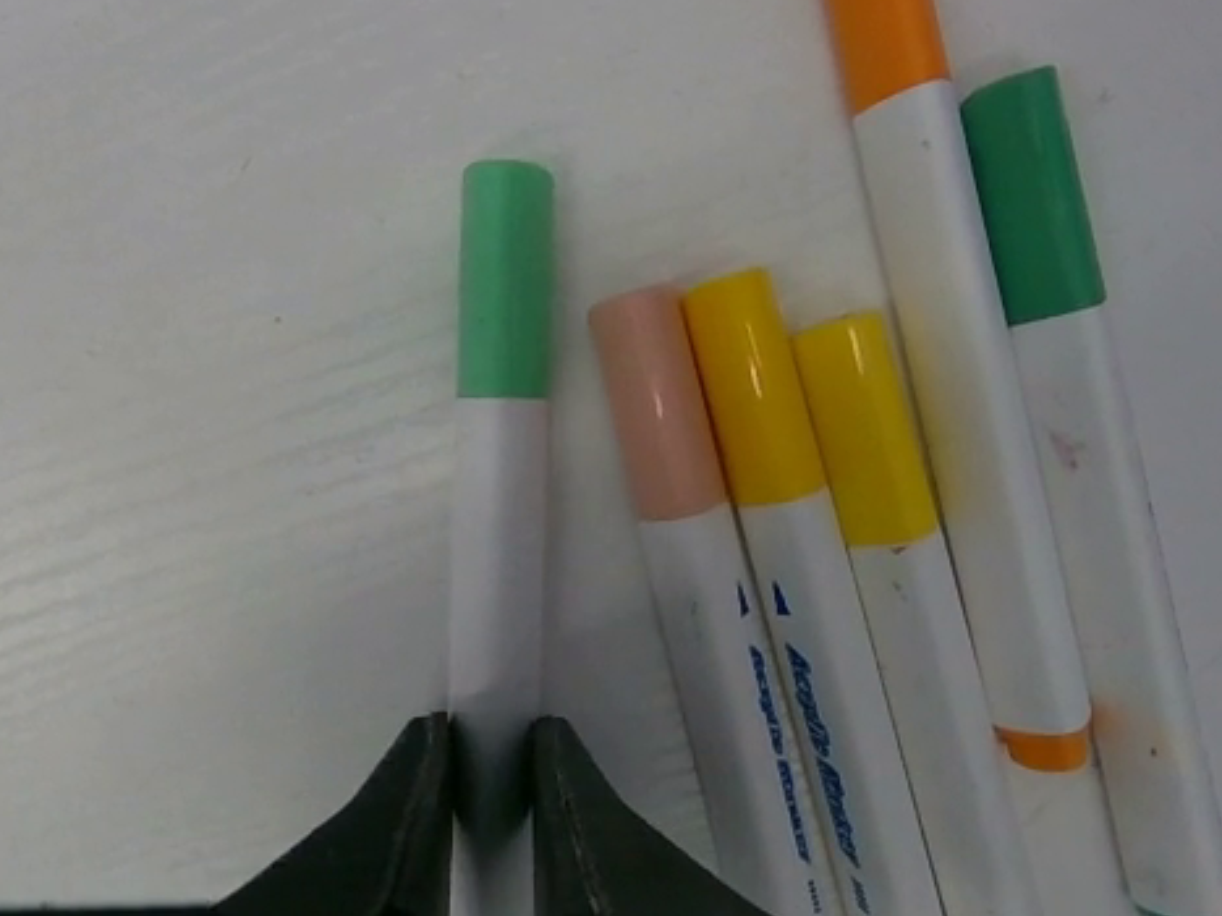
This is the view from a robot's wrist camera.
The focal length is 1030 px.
Question: What's the depth of the darker green cap located at 1029,179 in this frame?
Answer: about 12.7 centimeters

Question: Width across the pink cap located at 663,425, please.
Answer: about 1.2 centimeters

Question: width of the light green cap located at 506,349?
Answer: about 1.2 centimeters

Question: Let me know the depth of the light green cap located at 506,349.
Answer: about 13.0 centimeters

Question: please estimate depth for the pink cap located at 663,425
Answer: about 13.5 centimeters

Question: Whats the length of the pink cap located at 663,425
Answer: about 3.0 centimeters

